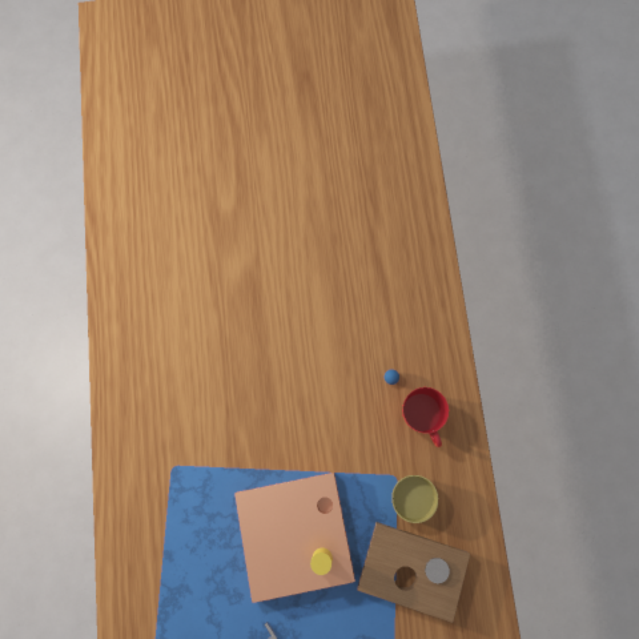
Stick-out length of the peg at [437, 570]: 0.8 centimeters
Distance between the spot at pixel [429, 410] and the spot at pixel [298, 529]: 31.4 centimeters
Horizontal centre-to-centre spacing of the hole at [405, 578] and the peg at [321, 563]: 14.6 centimeters
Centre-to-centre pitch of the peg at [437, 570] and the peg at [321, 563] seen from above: 19.6 centimeters
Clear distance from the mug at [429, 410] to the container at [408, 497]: 5.7 centimeters
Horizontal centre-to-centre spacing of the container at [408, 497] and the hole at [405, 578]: 13.3 centimeters
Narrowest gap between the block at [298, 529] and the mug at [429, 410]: 15.6 centimeters
